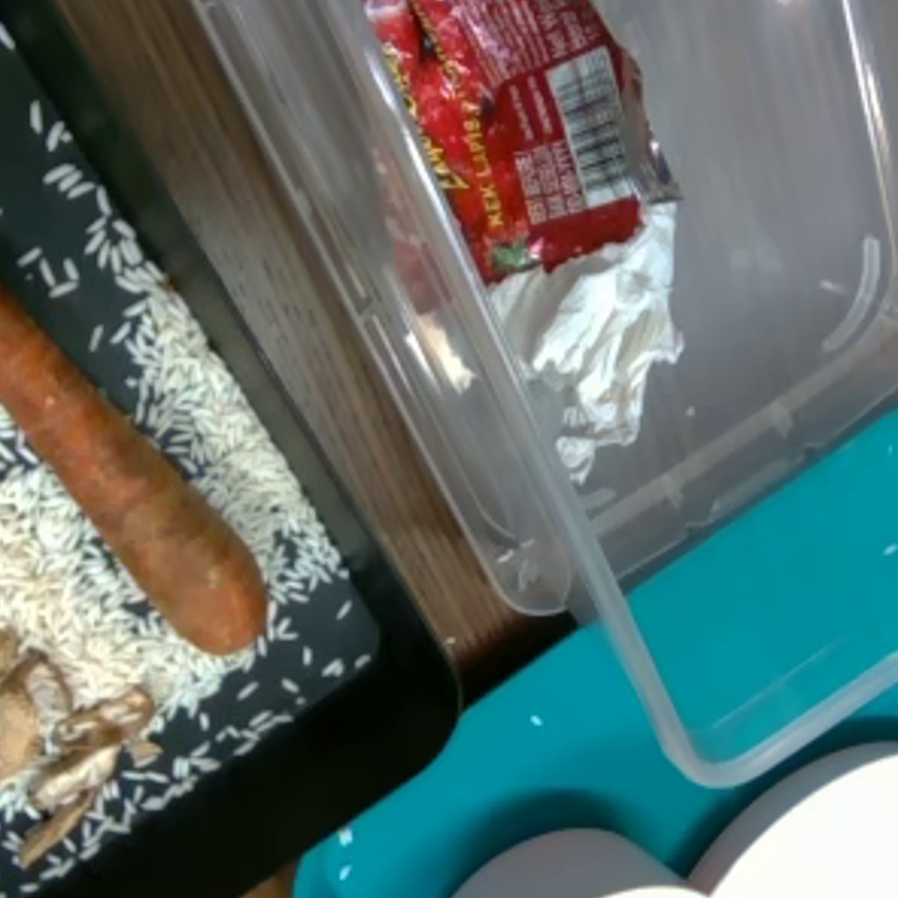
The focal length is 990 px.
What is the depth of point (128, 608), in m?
0.269
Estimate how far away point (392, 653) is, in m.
0.310
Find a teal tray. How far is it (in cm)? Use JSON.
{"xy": [553, 762], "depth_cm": 35.5}
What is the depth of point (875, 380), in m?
0.346
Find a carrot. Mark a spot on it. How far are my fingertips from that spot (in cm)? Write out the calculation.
Where the fingertips would meet: pixel (435, 807), depth ≈ 9.5 cm
Carrot: pixel (171, 535), depth ≈ 24.4 cm
Ahead = object depth − fingertip depth = 24.4 − 9.5 = 14.9 cm
Right of the fingertips ≈ -6.7 cm
Down from the fingertips ≈ -1.5 cm
Total distance = √(ahead² + right² + down²) = √(14.9² + (-6.7)² + (-1.5)²) = 16.4 cm
